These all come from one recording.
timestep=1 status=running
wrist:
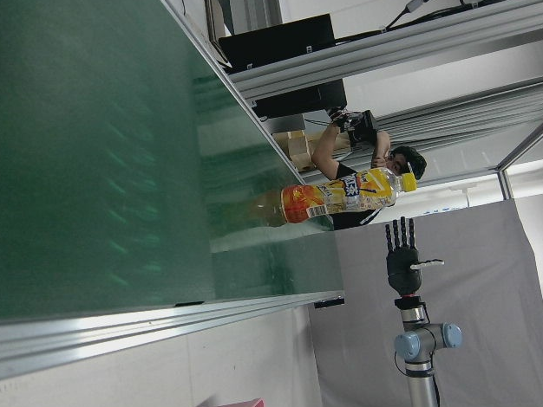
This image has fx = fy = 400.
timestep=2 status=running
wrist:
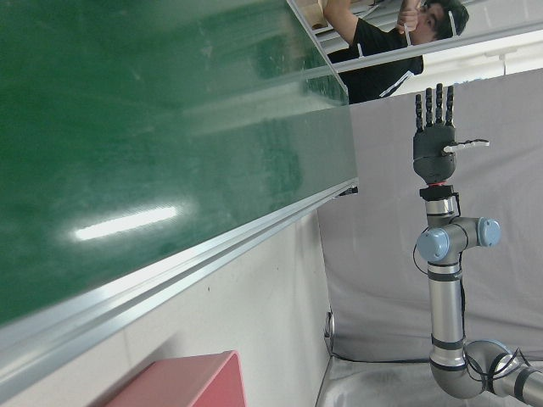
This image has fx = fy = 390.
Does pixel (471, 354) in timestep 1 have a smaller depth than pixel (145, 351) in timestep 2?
no

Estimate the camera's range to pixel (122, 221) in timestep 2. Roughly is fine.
15 cm

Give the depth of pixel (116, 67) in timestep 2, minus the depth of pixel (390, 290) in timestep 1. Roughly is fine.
-154 cm

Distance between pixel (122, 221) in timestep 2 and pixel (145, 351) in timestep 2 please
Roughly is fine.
38 cm

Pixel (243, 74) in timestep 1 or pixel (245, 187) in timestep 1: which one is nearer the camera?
pixel (245, 187) in timestep 1

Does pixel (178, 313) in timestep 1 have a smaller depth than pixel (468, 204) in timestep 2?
yes

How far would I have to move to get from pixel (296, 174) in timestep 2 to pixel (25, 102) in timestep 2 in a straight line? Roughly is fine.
34 cm

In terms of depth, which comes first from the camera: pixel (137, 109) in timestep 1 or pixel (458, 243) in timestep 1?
pixel (137, 109) in timestep 1

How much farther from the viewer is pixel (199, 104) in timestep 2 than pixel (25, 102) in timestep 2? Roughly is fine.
11 cm

